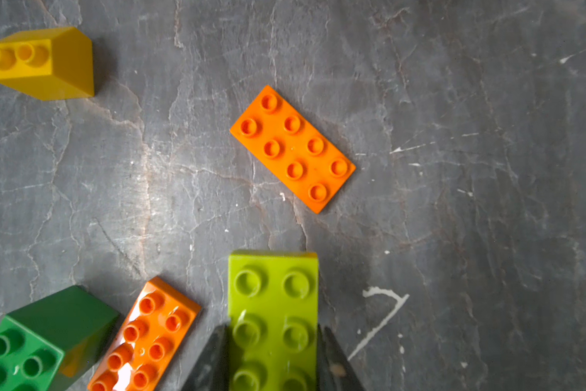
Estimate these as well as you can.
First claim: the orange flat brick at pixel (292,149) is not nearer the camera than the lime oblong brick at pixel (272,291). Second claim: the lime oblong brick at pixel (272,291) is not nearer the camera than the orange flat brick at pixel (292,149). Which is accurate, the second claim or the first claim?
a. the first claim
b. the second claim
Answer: a
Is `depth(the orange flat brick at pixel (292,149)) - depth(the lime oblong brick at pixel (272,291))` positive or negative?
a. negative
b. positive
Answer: b
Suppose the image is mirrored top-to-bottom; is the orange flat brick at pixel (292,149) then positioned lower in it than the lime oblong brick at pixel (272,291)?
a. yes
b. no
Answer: a
